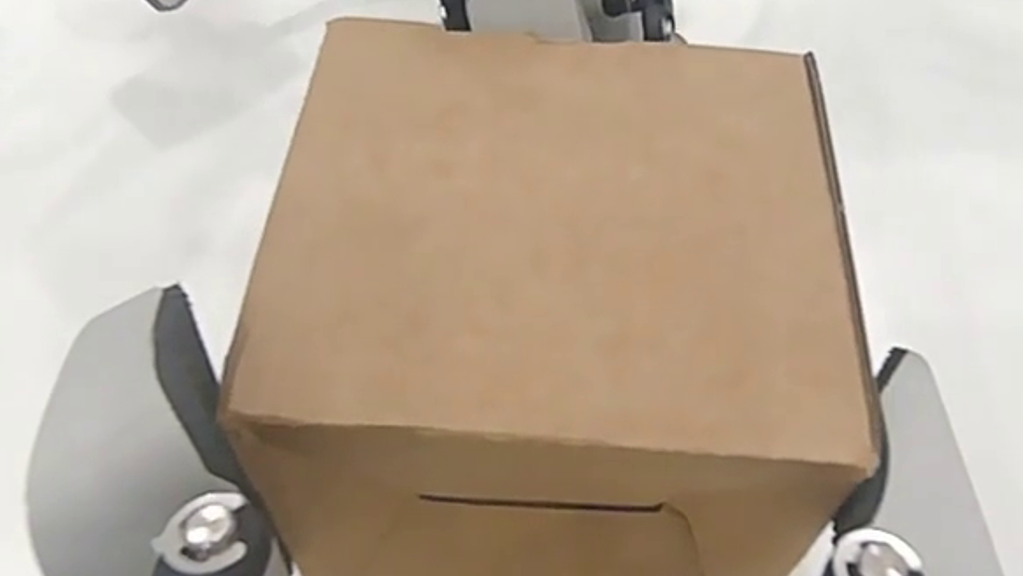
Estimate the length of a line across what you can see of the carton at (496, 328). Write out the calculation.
Actual size ~ 7.9 cm
Edges: (241, 313), (868, 352)
Apparent size = sqrt((868 - 241)**2 + (352 - 313)**2) = 628 px
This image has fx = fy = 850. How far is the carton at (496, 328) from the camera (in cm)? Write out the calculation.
Depth = focal length * actual size / apparent size = 850 * 7.9 / 628 = 10.7 cm
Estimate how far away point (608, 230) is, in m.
0.113
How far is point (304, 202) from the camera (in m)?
0.115
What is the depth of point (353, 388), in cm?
9.9
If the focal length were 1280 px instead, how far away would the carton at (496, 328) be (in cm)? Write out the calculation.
Depth = focal length * actual size / apparent size = 1280 * 7.9 / 628 = 16.1 cm
